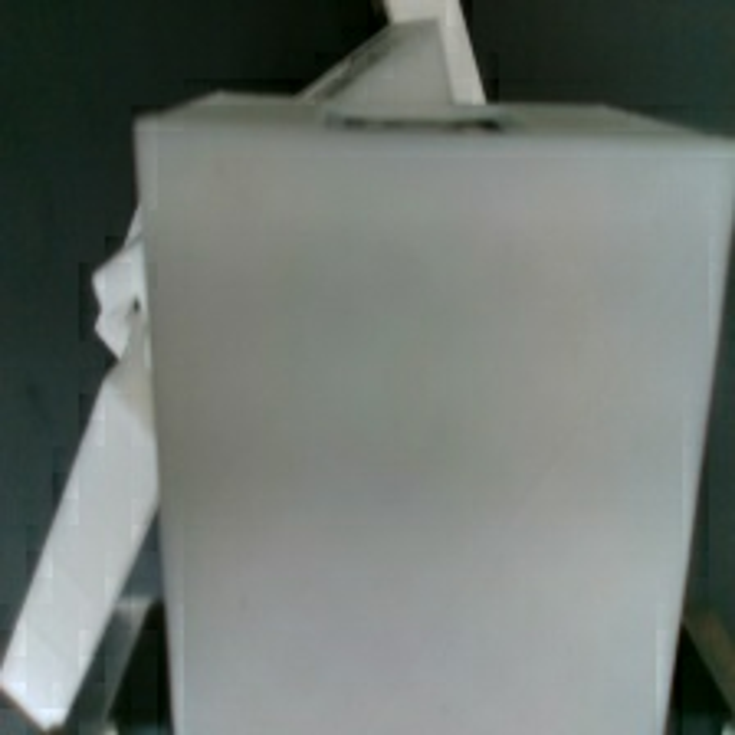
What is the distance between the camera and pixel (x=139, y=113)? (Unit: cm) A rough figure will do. 21 cm
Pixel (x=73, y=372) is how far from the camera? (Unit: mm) 225 mm
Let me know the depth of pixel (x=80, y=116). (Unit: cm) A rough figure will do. 21 cm
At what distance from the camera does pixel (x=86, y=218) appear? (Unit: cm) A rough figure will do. 21 cm
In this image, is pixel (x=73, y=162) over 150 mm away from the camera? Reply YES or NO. YES
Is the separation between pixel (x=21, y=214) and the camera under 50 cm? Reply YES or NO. YES
